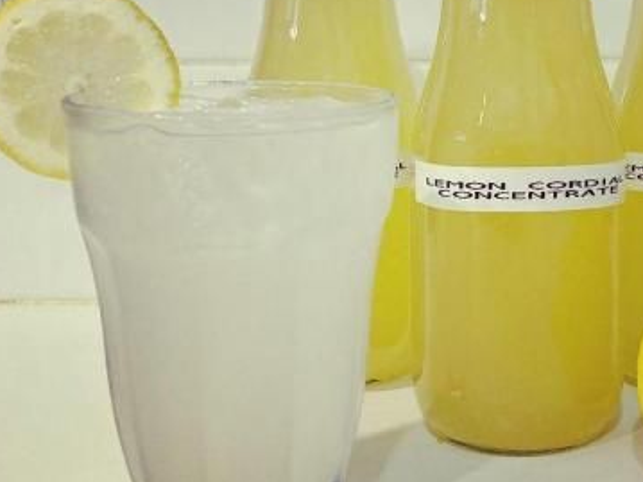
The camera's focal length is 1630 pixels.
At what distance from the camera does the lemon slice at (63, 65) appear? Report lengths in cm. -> approx. 42.0 centimeters
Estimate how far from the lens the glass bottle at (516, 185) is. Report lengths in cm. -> approx. 44.1 centimeters
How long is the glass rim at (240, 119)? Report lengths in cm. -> approx. 7.7 centimeters
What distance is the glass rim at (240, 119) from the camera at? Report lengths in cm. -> approx. 38.6 centimeters
